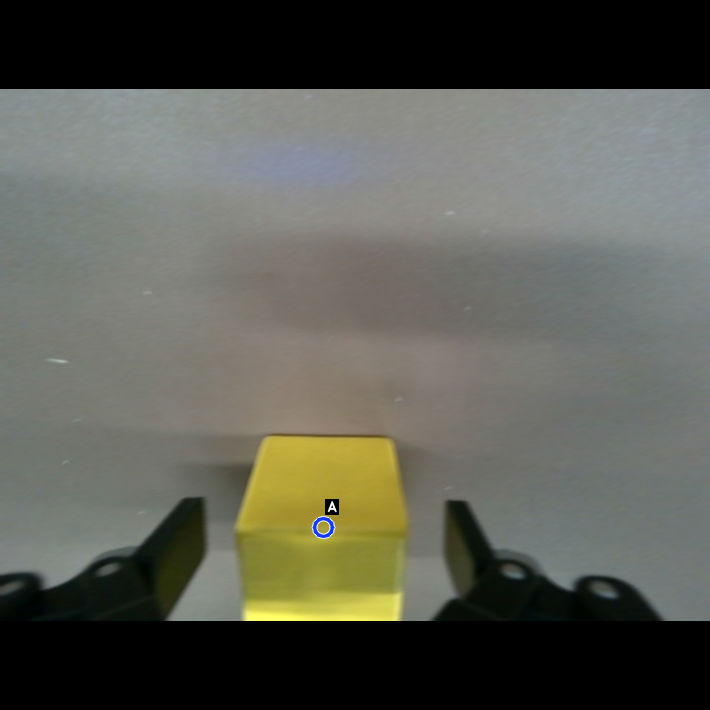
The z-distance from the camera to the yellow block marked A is twelve centimetres.
